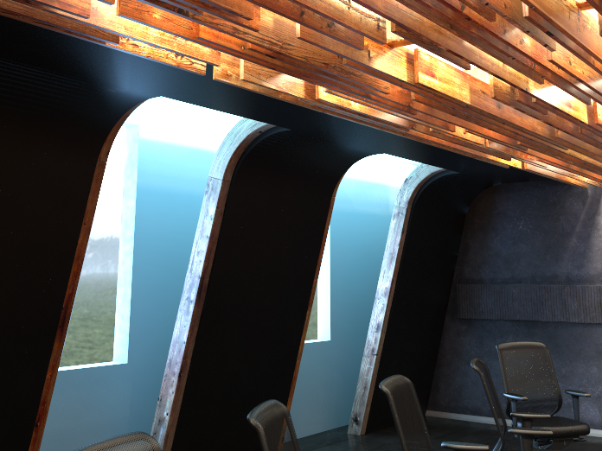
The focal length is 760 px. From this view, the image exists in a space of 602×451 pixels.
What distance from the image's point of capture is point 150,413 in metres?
7.48

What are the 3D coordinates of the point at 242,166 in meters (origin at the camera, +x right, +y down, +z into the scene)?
(-0.51, -0.52, 6.67)

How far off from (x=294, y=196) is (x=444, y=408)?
4659mm

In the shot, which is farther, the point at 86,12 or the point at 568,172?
the point at 568,172

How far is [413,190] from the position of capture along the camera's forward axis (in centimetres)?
921

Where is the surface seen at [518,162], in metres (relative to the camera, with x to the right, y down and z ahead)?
(2.23, -0.64, 7.76)

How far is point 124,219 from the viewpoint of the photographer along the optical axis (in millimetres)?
7428

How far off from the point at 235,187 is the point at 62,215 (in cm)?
175

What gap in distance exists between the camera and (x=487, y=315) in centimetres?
1033

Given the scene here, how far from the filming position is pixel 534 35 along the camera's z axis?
3399 millimetres

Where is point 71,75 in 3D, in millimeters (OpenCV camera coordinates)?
(-1420, -919, 4605)

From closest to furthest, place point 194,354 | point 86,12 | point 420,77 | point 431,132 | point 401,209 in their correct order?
point 86,12, point 420,77, point 431,132, point 194,354, point 401,209

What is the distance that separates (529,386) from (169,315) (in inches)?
137

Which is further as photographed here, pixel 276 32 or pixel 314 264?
pixel 314 264

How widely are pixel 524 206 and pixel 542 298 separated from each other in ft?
3.90

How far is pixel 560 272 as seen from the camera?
979 cm

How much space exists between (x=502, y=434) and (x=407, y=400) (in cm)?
149

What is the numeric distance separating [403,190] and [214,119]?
2.53 m

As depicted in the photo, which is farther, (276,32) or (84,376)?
(84,376)

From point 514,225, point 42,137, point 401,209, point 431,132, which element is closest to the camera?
point 42,137

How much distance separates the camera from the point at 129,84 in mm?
4808

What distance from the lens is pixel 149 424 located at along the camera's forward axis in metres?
7.47

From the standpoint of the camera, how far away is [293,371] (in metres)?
8.06
